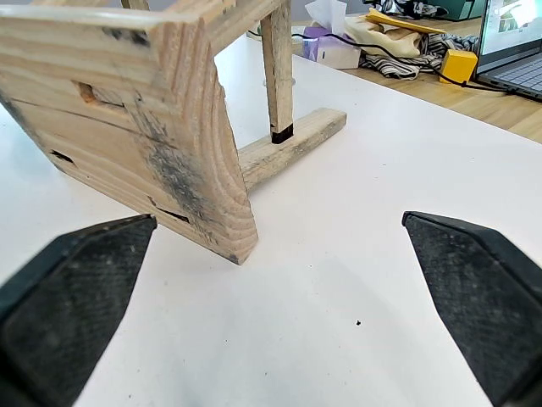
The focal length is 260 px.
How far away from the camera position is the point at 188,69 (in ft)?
0.327

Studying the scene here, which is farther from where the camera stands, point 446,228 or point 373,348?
point 373,348

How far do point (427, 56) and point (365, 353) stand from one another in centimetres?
60.4

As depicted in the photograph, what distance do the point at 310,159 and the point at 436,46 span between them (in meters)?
0.466

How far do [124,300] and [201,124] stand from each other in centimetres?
7.7

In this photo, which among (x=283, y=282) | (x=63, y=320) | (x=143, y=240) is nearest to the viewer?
(x=63, y=320)

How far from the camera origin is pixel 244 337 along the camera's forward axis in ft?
0.500

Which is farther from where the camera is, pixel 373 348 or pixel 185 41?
pixel 373 348

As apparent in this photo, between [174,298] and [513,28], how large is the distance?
774 millimetres

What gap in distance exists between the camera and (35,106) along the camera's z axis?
175 mm

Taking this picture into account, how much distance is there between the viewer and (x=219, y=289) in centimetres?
17.4

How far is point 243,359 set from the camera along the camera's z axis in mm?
144

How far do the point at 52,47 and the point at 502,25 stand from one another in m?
0.709

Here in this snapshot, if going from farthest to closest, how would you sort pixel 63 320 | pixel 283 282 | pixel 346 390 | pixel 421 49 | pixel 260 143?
pixel 421 49 > pixel 260 143 > pixel 283 282 > pixel 346 390 > pixel 63 320

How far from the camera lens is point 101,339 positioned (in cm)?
6.9

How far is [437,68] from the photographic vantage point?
20.22 inches

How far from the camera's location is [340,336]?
0.151 metres

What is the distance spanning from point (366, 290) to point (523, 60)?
29.06 inches

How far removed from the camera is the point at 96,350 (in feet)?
0.219

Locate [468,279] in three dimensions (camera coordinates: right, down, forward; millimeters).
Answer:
(50, 18, 67)

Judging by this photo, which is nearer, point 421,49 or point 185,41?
point 185,41

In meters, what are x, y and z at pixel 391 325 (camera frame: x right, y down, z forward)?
(0.069, 0.068, 0.154)

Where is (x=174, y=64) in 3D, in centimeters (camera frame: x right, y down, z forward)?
(-3.8, -5.4, 9.4)
